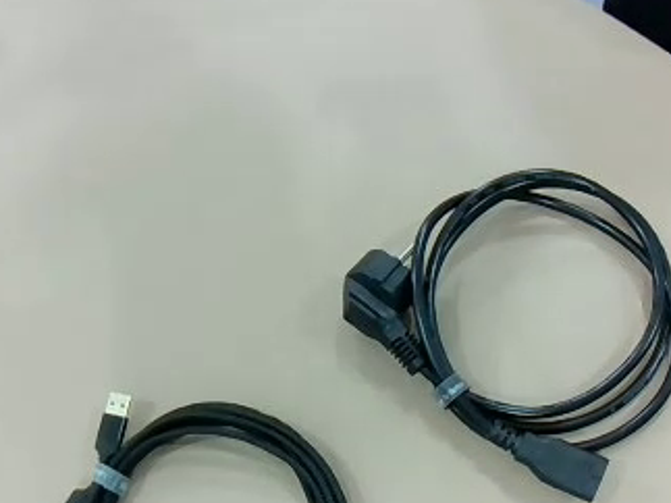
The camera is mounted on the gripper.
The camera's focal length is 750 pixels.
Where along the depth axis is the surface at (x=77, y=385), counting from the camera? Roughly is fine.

I'd estimate 17in.

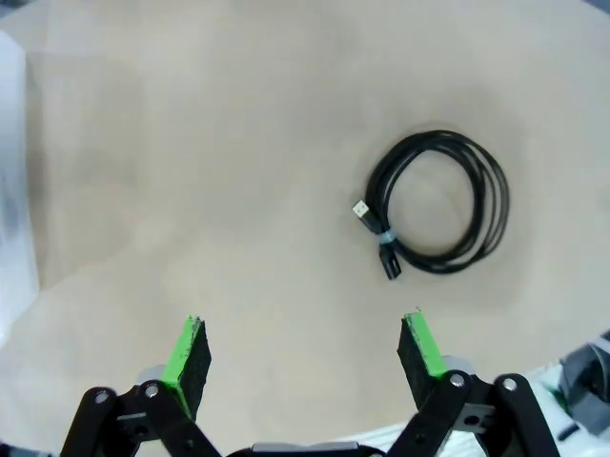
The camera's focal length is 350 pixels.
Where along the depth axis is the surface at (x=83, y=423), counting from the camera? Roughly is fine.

I'd estimate 3in.

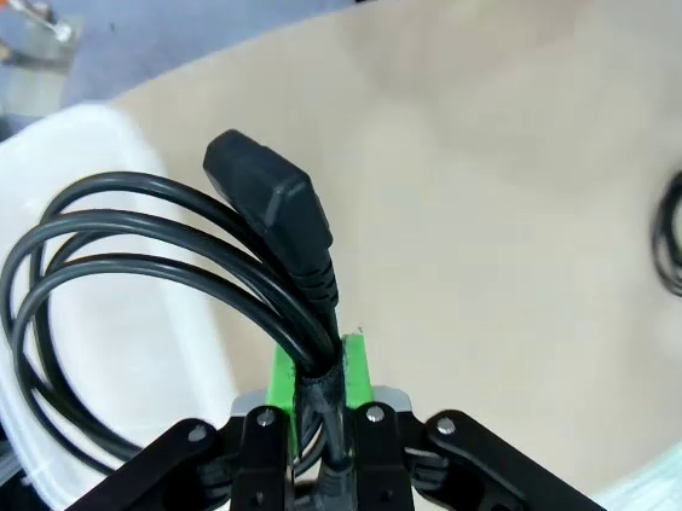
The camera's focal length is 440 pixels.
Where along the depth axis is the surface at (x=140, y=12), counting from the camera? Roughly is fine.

I'd estimate 48in.

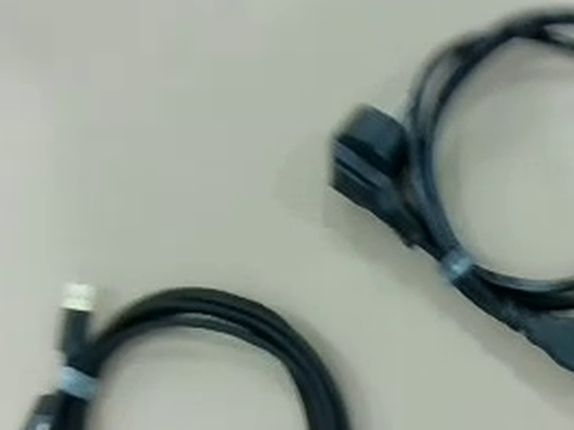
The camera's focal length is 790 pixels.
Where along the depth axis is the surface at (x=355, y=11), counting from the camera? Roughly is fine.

I'd estimate 16in.

